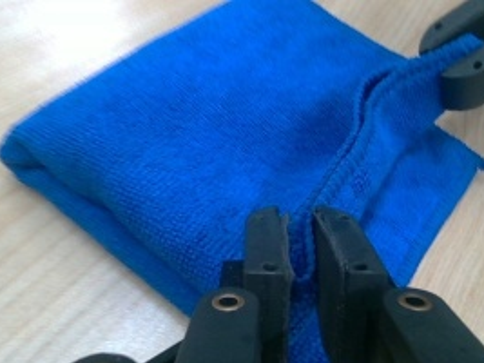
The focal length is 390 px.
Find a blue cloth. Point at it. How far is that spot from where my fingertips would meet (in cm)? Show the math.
Where the fingertips would meet: pixel (289, 243), depth ≈ 11.4 cm
Blue cloth: pixel (261, 113), depth ≈ 16.2 cm
Forward = object depth − fingertip depth = 16.2 − 11.4 = 4.8 cm
Right of the fingertips ≈ -0.7 cm
Down from the fingertips ≈ -5.0 cm
Total distance = √(forward² + right² + down²) = √(4.8² + (-0.7)² + (-5.0)²) = 7.0 cm
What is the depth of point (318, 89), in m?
0.173
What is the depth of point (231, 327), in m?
0.064
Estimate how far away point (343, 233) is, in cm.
8.9
